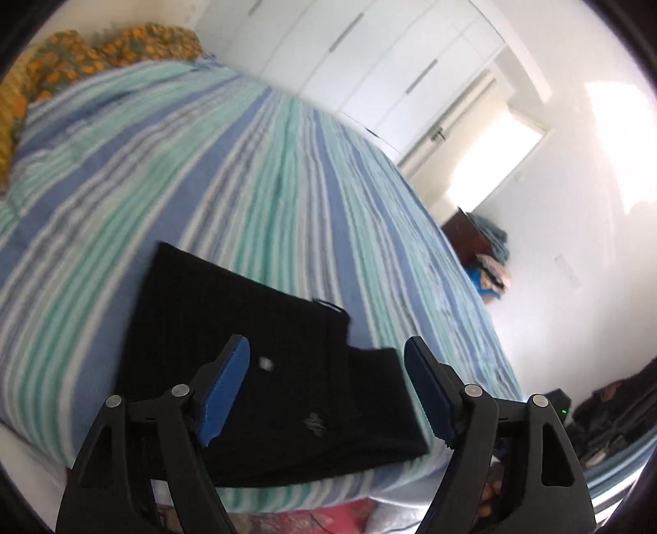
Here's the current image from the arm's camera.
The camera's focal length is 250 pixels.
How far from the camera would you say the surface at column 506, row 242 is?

Around 194 centimetres

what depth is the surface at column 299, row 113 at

Around 112 centimetres

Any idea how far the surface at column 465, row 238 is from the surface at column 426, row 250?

Around 140 centimetres

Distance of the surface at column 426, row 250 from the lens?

Around 84 centimetres

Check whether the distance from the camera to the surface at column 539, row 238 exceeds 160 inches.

Nope

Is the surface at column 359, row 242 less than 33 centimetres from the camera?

Nope

